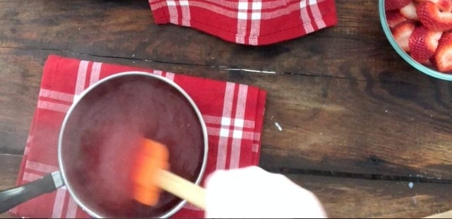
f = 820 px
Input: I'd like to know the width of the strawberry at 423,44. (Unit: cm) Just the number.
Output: 3.6
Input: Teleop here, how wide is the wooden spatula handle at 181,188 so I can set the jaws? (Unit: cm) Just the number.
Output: 2.1
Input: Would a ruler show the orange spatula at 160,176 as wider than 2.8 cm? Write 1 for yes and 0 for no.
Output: 1
